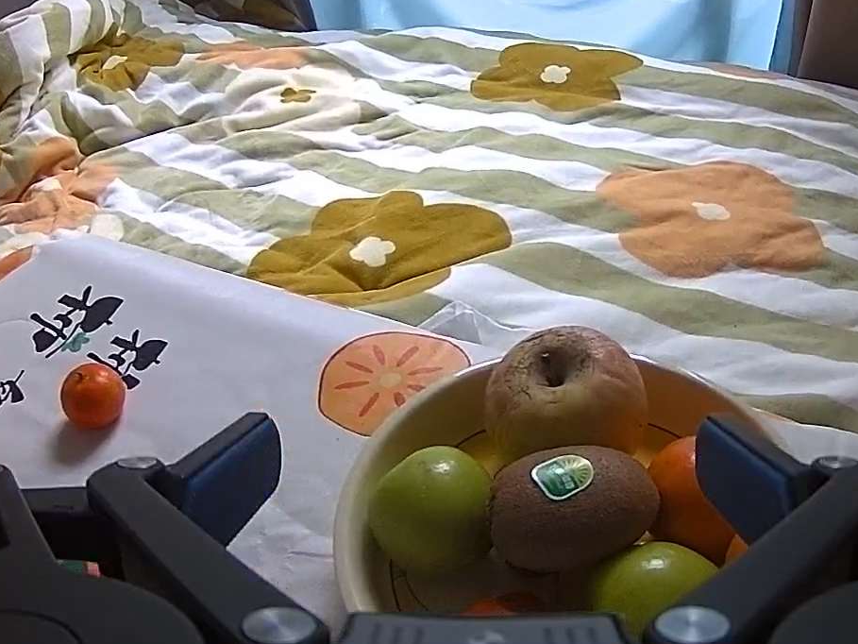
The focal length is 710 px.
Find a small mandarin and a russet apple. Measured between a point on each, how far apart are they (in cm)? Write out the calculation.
Small mandarin: pixel (93, 394), depth ≈ 33.9 cm
Russet apple: pixel (565, 394), depth ≈ 28.1 cm
Offset in the image plane ≈ 24.7 cm
Depth offset = 33.9 - 28.1 = 5.8 cm
Distance = √(offset in the image plane² + depth offset²) = √(24.7² + 5.8²) = 25.4 cm
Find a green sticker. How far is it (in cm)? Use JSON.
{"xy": [562, 480], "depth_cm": 24.0}
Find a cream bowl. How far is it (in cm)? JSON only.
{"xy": [362, 507], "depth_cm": 27.9}
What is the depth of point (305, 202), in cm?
92.3
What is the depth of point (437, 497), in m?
0.258
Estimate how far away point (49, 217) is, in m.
0.923
